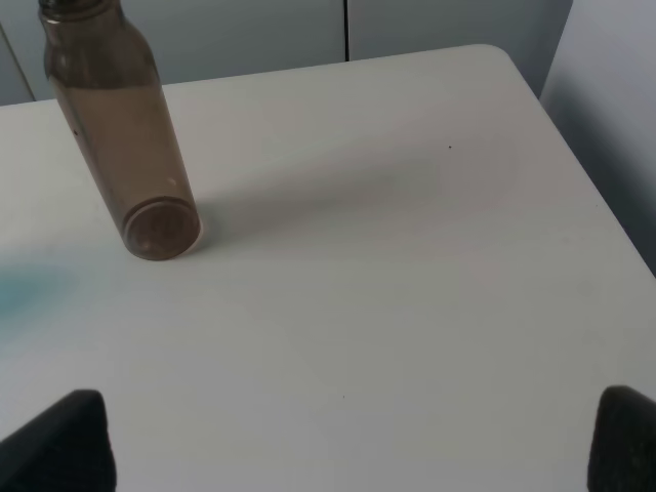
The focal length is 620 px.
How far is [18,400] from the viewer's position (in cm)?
40.4

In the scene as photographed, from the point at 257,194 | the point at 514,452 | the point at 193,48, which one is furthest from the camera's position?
the point at 193,48

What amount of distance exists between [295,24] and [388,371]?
0.457 meters

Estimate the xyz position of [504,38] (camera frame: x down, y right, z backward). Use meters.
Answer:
(-0.244, 0.203, -0.734)

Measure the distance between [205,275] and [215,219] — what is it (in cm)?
5.9

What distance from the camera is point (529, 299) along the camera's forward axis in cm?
43.0

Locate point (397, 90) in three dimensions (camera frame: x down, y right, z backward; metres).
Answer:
(-0.154, 0.066, -0.615)

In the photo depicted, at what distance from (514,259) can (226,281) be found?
0.694 feet

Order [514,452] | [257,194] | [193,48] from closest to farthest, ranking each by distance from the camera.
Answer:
1. [514,452]
2. [257,194]
3. [193,48]

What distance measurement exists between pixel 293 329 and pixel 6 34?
0.502m

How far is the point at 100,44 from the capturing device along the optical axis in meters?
0.335

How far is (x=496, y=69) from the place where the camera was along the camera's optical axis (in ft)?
2.090

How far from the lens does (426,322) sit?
1.383 feet

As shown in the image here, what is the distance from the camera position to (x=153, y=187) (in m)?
0.420

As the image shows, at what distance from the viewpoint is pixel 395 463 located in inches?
13.97

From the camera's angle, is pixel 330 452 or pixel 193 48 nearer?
pixel 330 452

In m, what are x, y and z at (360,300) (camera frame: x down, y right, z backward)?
(0.037, 0.021, -0.439)

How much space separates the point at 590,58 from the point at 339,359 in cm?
44.3

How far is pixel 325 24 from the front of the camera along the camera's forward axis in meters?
0.706

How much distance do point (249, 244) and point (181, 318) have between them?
8.1cm

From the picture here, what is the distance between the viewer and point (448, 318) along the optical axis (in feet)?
1.388

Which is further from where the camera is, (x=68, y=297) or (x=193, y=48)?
(x=193, y=48)

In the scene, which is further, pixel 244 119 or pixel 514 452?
pixel 244 119
